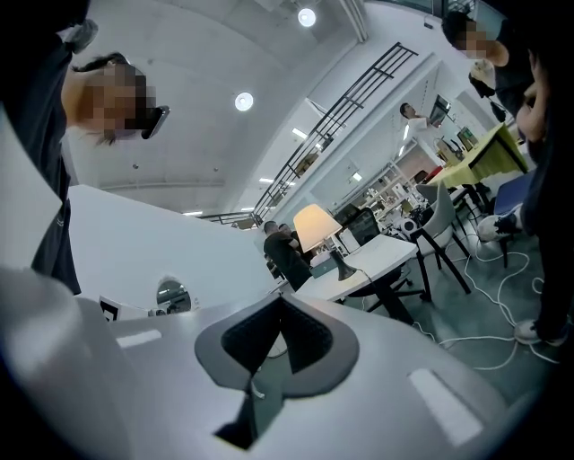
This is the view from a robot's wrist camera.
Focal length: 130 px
Estimate the distance between the camera and the lamp at (316, 226).
~0.56m
Could you estimate how far the spot at (252, 147) is from the camera?
~4.60m
Need the closer of the spot at (284, 157) and the standing person at (284, 256) to the camera.
the standing person at (284, 256)
The spot at (352, 294) is it farther from camera than the spot at (369, 152)? Answer yes or no.
no
